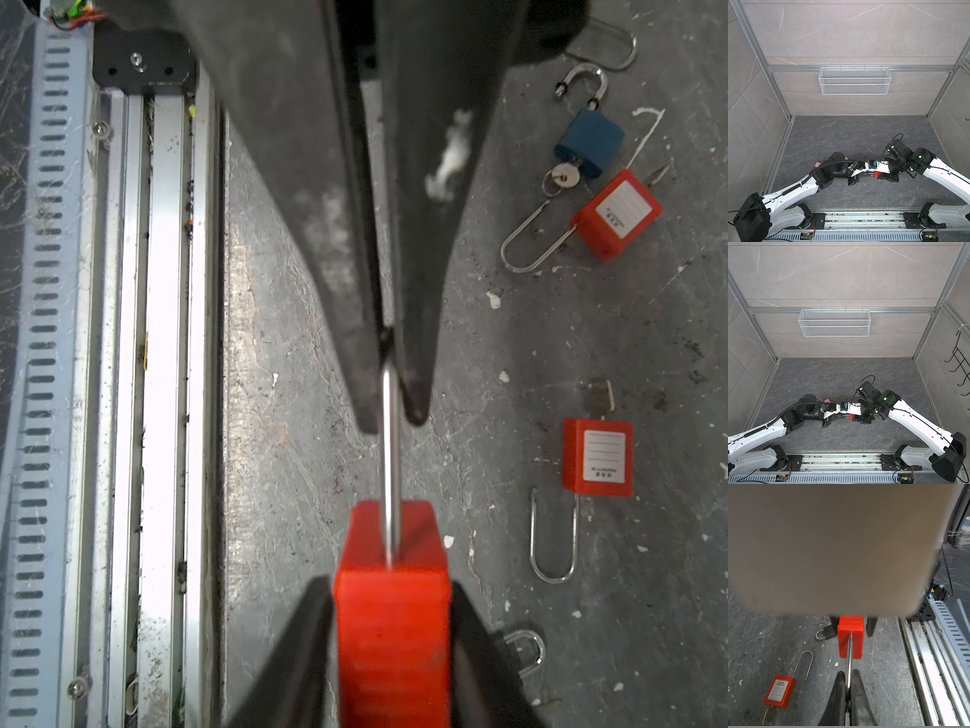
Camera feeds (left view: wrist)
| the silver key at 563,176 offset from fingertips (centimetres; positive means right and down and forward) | 13.5, -6.8, 26.5 |
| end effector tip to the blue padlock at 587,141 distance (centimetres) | 31.9 |
